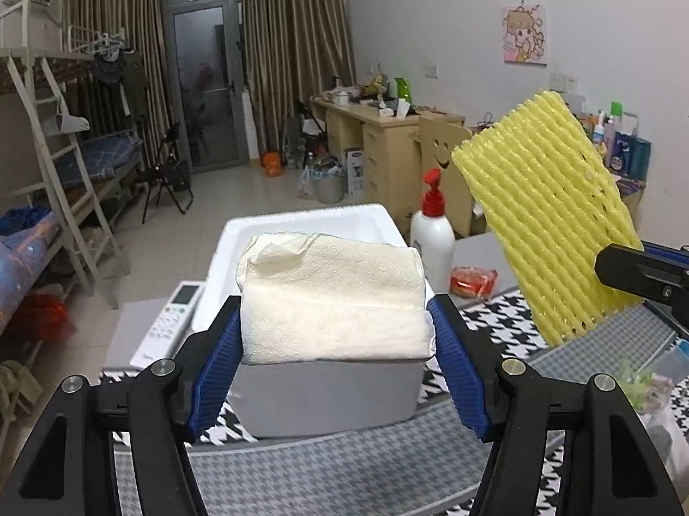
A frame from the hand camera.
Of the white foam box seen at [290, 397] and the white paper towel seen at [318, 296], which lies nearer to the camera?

the white paper towel

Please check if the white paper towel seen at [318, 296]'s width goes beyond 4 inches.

no

